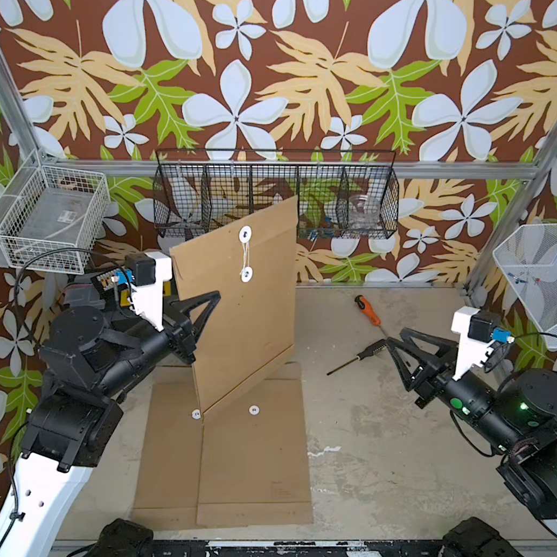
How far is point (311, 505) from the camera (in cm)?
83.3
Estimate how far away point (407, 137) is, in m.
0.905
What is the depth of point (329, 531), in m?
0.800
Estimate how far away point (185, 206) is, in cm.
101.0
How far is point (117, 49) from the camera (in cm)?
77.5
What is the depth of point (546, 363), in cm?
94.3
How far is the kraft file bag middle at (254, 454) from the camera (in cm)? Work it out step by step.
Opposite edges: (200, 454), (308, 454)
Actual span ≈ 24.8 cm
Span in the image = 308 − 200 = 108 px
Focal length ≈ 390 px
Distance = focal length × actual span ÷ span in the image = 390 × 24.8 ÷ 108 = 89.6 cm
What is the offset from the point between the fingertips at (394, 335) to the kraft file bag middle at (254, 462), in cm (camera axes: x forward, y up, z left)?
29.5, -29.5, 21.7
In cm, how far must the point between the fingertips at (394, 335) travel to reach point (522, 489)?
24.4
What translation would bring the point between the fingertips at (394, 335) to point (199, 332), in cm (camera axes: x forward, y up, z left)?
-4.7, 0.6, 28.6
